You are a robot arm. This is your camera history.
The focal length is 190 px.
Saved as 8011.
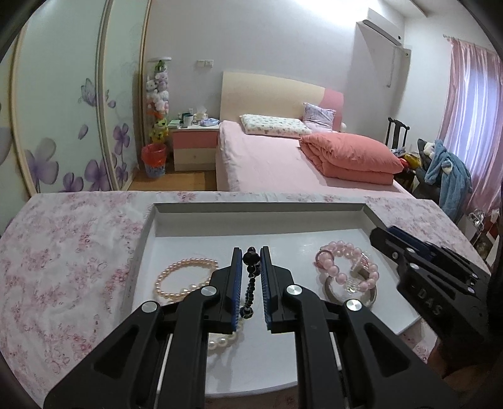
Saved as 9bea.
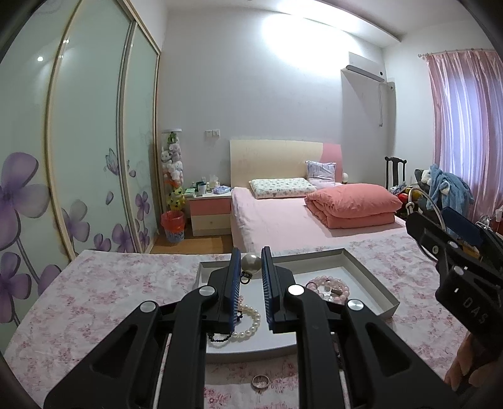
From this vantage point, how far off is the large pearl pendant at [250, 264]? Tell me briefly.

It's about 11.9 centimetres away.

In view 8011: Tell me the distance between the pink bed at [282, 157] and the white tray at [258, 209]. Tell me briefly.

Somewhere around 114.7 centimetres.

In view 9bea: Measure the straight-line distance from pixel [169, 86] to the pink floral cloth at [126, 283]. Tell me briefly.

About 230.9 centimetres.

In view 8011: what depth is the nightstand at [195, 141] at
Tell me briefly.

That's 174.1 centimetres.

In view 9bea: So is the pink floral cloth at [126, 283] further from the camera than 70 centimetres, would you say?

no

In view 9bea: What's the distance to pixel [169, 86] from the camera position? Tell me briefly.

185.7 centimetres.

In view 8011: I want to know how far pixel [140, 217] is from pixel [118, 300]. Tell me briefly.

Approximately 13.2 centimetres.

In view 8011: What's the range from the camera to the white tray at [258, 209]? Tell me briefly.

Approximately 25.7 centimetres.

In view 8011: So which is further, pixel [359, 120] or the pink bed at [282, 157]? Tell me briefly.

That's pixel [359, 120].

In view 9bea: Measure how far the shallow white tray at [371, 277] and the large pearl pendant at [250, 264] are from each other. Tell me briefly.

That's roughly 32.0 centimetres.

